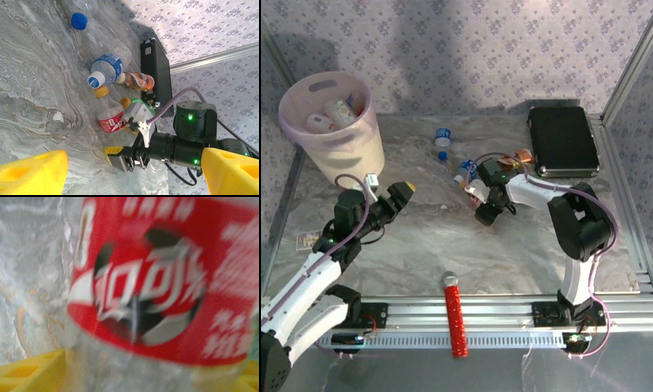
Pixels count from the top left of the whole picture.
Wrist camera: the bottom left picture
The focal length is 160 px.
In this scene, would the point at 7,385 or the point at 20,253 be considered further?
the point at 20,253

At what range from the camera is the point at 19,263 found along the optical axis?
8.1 centimetres

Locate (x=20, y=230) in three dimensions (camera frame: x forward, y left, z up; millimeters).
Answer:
(78, 55, 32)

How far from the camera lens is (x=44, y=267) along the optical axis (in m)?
0.083

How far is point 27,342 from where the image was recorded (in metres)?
0.090

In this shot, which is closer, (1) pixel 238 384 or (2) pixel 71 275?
(1) pixel 238 384

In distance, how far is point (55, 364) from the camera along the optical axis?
0.241ft

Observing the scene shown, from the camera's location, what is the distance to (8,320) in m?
0.087

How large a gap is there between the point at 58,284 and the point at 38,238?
2.4 cm

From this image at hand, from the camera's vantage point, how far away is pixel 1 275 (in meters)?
0.081

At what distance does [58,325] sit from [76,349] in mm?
18

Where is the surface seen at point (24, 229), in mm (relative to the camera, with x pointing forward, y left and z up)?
(78, 53, 32)

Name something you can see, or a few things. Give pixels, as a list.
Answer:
- red-label bottle [154,290]

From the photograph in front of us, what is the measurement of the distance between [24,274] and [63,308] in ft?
0.087

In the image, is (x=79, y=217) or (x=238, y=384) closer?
(x=238, y=384)

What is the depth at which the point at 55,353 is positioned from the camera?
82mm

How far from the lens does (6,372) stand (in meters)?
0.065
